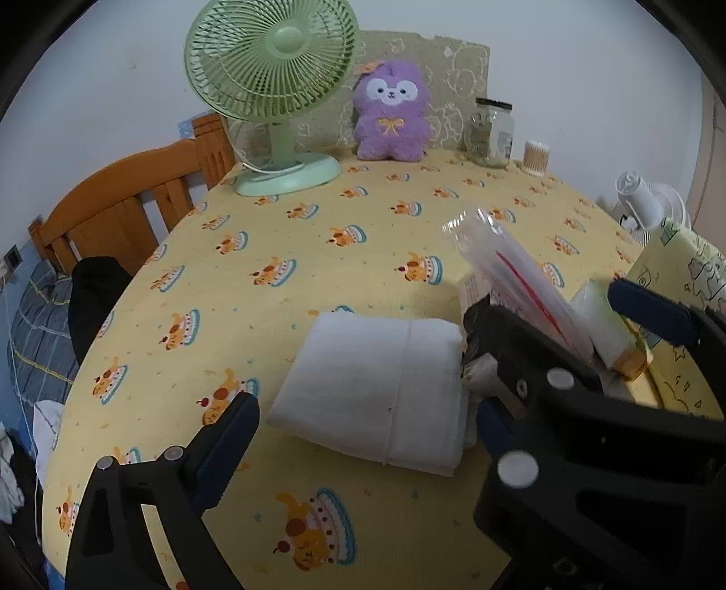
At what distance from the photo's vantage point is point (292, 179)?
1.169 feet

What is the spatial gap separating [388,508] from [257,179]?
42.0 cm

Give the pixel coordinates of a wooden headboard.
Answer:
(122, 204)

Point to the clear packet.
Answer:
[512, 272]

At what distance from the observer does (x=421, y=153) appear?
441mm

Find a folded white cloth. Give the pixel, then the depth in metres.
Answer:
(381, 386), 0.119 metres

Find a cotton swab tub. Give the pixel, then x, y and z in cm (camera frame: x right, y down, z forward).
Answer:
(536,156), at (34.7, -32.9, 42.2)

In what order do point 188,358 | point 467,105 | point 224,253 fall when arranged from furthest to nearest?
point 467,105
point 224,253
point 188,358

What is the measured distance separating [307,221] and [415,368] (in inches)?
8.66

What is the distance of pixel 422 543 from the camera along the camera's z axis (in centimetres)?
8.9

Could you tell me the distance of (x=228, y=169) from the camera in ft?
1.627

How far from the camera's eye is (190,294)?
205mm

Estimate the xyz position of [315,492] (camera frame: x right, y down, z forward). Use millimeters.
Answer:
(-23, 79, 107)

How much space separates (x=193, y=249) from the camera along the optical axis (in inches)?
10.16

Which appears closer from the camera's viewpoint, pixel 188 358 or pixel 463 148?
pixel 188 358

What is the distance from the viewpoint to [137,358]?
0.518 ft

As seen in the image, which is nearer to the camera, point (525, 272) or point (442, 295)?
point (525, 272)

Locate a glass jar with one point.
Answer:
(492, 132)

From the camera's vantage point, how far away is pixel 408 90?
376mm

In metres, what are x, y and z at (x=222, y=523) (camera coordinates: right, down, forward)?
(-0.068, 0.097, 0.092)

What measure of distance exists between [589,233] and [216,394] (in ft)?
1.447

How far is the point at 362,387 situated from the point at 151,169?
0.720 metres

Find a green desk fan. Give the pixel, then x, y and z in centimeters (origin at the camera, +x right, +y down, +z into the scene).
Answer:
(272, 91), at (-10.6, -25.6, 22.5)
